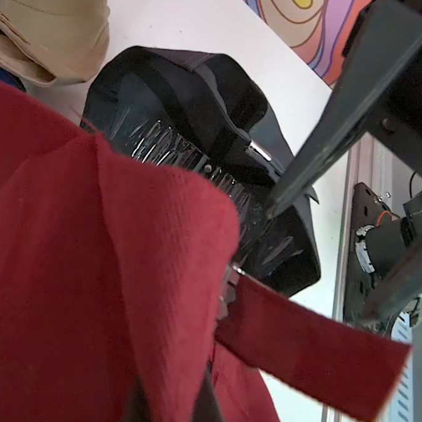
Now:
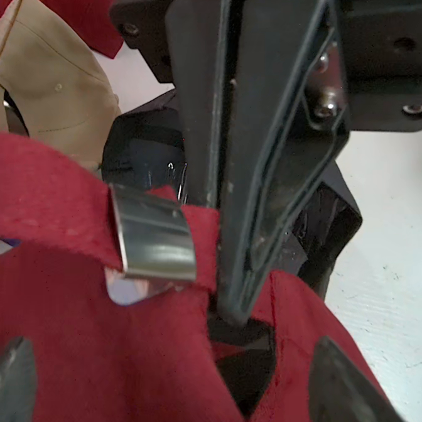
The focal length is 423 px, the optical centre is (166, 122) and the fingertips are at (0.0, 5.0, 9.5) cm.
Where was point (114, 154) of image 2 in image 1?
[107, 77]
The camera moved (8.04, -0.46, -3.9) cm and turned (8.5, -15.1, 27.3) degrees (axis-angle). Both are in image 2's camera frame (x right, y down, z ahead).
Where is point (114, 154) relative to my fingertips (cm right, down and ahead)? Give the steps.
In image 1: (107, 77)
Lens distortion: small
With the camera's turn undone = (107, 77) rotated by (-8.5, 15.1, -27.3) degrees = (216, 144)
Disparity in x = 216 - 114 = 102 px
Pixels from centre = 216 - 166 = 50 px
Depth = (focal length × move right - pixels from centre × move ahead) / disparity = (423 × 8.04 - 50 × (-3.9)) / 102 = (3400.92 - (-195)) / 102 = 3595.92 / 102 = 35.3 cm
Right of the camera ≈ -4.3 cm
Down from the camera ≈ 2.5 cm
From the fingertips = (right, down, depth) - fingertips = (-4.3, 2.5, 35.3) - (0.0, 5.0, 9.5) = (-4.3, -2.5, 25.8) cm
If I closed now, would that point be between the fingertips? no
